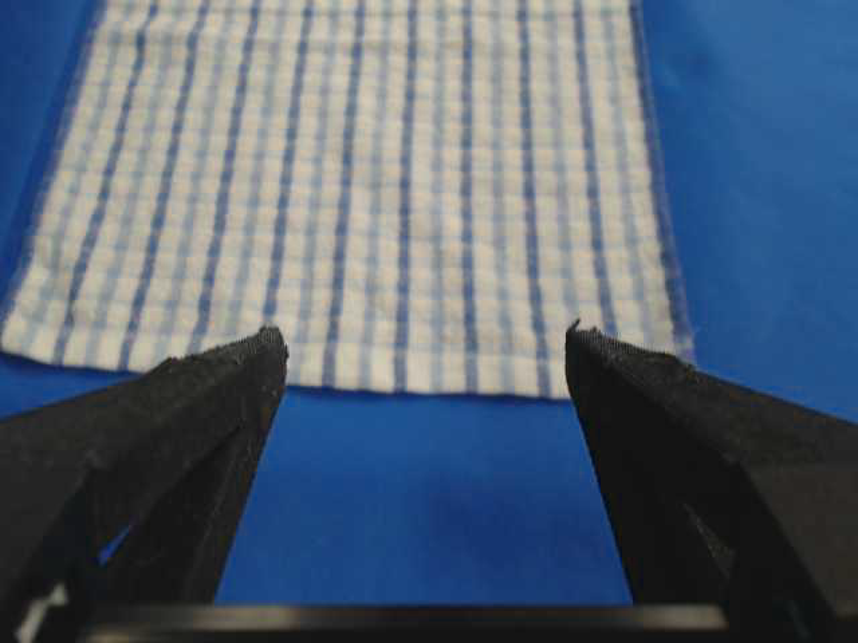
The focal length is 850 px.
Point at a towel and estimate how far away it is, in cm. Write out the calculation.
Location: (418, 186)
Edges: (36, 198), (664, 198)
Span in the image = 664 - 36 = 628 px
True span ≈ 25.9 cm
Distance = focal length * true span / span in the image = 850 * 25.9 / 628 = 35.1 cm
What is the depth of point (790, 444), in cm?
9.8
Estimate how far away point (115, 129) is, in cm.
37.7
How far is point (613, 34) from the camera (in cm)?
39.1
